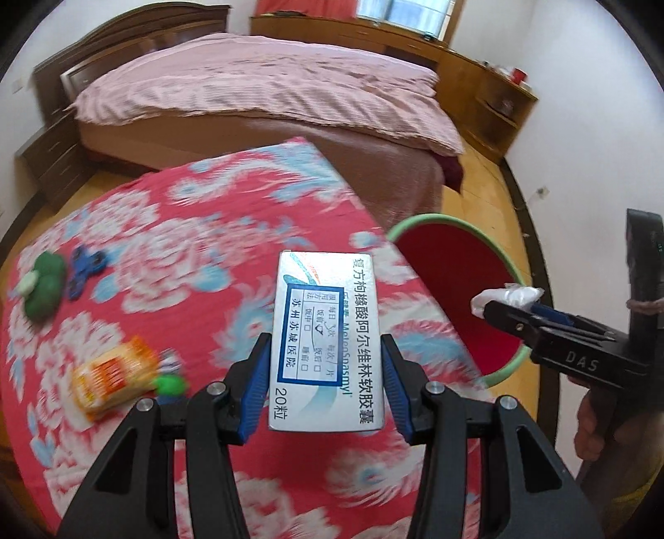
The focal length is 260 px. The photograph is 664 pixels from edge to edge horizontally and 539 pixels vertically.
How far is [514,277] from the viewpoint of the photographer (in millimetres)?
310

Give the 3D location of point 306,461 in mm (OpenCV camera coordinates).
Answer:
(-16, 136, 148)

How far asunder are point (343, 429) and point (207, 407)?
0.06 meters

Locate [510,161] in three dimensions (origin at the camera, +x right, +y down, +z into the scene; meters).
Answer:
(1.545, -0.956, 1.606)

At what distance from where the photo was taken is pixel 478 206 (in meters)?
1.34

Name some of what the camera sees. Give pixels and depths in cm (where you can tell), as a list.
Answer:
- green plush toy [42,285]
- blue fidget spinner [86,265]
- red flowered tablecloth [186,248]: 22.9 cm
- bag [506,295]: 16.1 cm
- orange snack packet [111,377]
- bed [265,91]: 63.1 cm

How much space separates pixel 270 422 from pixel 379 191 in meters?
0.69

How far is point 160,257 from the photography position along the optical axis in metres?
0.22

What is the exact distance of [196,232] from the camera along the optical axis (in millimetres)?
242

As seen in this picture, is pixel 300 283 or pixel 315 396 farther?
pixel 300 283

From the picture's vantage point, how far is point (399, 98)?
631 mm

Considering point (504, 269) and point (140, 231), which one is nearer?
point (140, 231)

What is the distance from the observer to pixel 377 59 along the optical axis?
1.28m

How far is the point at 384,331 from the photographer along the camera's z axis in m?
0.21

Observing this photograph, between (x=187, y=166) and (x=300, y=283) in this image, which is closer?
(x=300, y=283)

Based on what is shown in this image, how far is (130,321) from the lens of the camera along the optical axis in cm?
17.8

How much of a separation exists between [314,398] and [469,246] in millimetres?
358

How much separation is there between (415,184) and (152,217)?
2.084 ft
